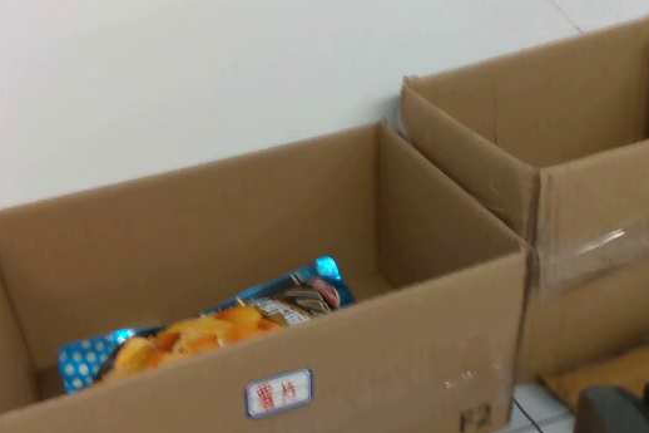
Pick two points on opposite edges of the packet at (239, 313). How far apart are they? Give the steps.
Physical size ≈ 22.4 cm
Opposite edges: (62, 375), (343, 278)
Size in the image = √((343 - 62)² + (375 - 278)²) = 297 px
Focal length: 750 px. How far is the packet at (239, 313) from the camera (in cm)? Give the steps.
Distance = focal length · physical size / size in the image = 750 · 22.4 / 297 = 56.6 cm
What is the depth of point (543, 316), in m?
0.517
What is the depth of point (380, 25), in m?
0.569
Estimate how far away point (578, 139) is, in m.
0.658
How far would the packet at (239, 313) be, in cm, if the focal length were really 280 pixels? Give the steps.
Distance = focal length · physical size / size in the image = 280 · 22.4 / 297 = 21.1 cm
